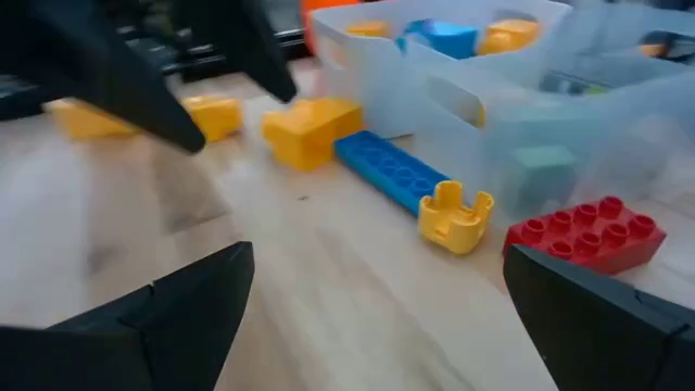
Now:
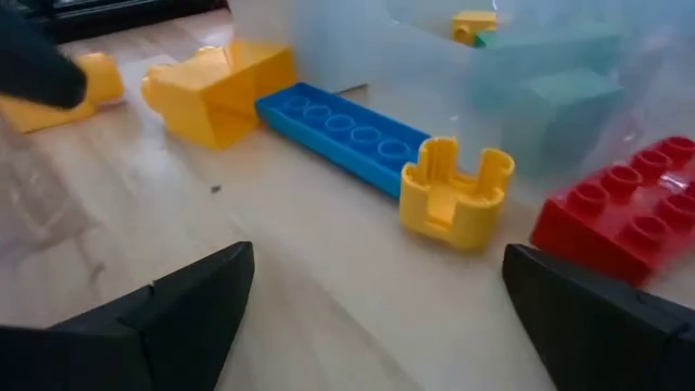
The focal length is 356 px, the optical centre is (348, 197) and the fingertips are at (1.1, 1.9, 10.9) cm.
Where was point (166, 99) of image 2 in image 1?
[278, 137]
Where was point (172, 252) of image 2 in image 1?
[276, 234]
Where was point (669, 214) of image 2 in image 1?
[581, 244]
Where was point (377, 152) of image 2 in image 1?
[411, 185]
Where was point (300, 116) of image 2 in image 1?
[362, 155]
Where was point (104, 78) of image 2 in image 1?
[230, 115]
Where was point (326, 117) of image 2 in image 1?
[380, 157]
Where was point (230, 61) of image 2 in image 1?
[321, 113]
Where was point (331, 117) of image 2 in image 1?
[383, 158]
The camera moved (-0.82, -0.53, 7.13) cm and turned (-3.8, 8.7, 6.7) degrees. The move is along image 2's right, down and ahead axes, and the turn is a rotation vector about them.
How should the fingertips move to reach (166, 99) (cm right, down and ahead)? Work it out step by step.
In image 1: (278, 137)
Lens distortion: small
Corrected for the turn = (278, 137) rotated by (3.8, -8.7, -6.7) degrees = (210, 122)
Shift in x = 210 − 166 = 44 px
Pixels from centre = 210 − 348 = -138 px
Depth = (focal length × move right − pixels from centre × move ahead) / shift = (356 × (-0.82) − (-138) × 7.13) / 44 = (-291.92 − (-983.94)) / 44 = 692.02 / 44 = 15.7 cm
Right of the camera = (x − centre x) × depth / focal length = (166 − 348) × 15.7 / 356 = -8.0 cm
Down from the camera = (y − centre y) × depth / focal length = (99 − 197) × 15.7 / 356 = -4.3 cm
Offset = (right, down, depth) − fingertips = (-8.0, -4.3, 15.7) − (1.1, 1.9, 10.9) = (-9.1, -6.2, 4.8) cm
Between the fingers? no
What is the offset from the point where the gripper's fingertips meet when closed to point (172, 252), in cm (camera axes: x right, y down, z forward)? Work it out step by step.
In image 1: (276, 234)
Lens distortion: small
Corrected for the turn = (276, 234) rotated by (3.8, -8.7, -6.7) degrees = (222, 223)
Shift in x = 222 − 172 = 50 px
Pixels from centre = 222 − 348 = -126 px
Depth = (focal length × move right − pixels from centre × move ahead) / shift = (356 × (-0.82) − (-126) × 7.13) / 50 = (-291.92 − (-898.38)) / 50 = 606.46 / 50 = 12.1 cm
Right of the camera = (x − centre x) × depth / focal length = (172 − 348) × 12.1 / 356 = -6.0 cm
Down from the camera = (y − centre y) × depth / focal length = (252 − 197) × 12.1 / 356 = 1.9 cm
Offset = (right, down, depth) − fingertips = (-6.0, 1.9, 12.1) − (1.1, 1.9, 10.9) = (-7.1, 0.0, 1.2) cm
Between the fingers? no
